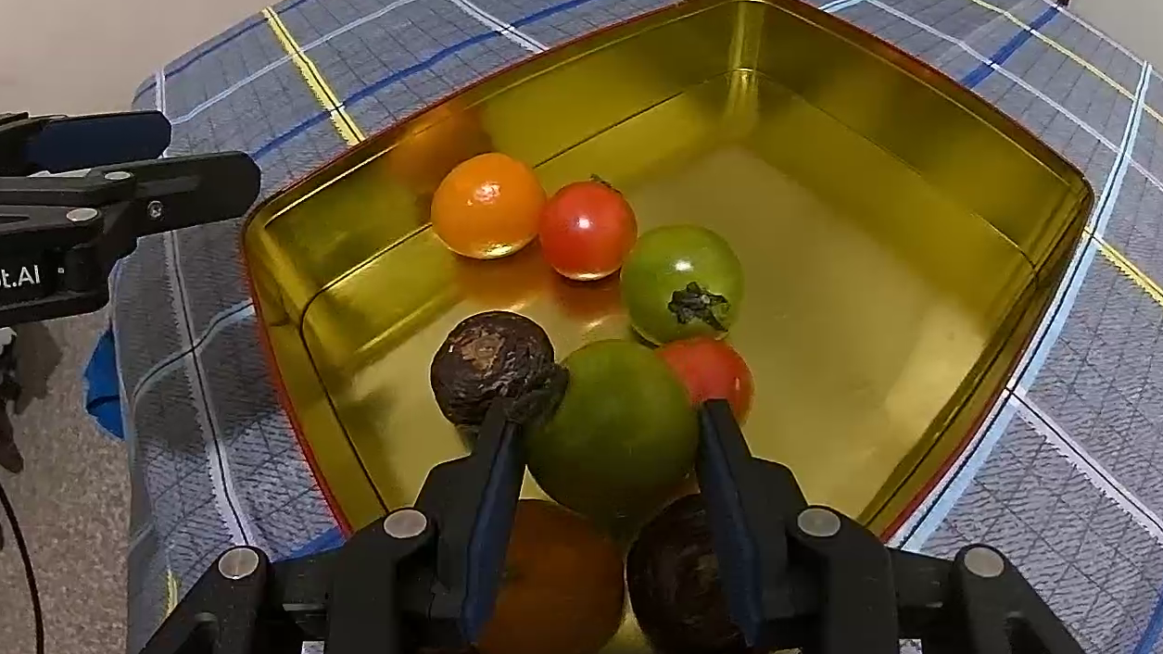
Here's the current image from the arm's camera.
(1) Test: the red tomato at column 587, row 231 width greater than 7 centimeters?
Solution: no
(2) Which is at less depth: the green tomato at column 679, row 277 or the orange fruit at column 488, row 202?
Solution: The nearer one is the green tomato.
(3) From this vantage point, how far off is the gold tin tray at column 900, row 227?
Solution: The gold tin tray at column 900, row 227 sits about 19.7 centimeters away.
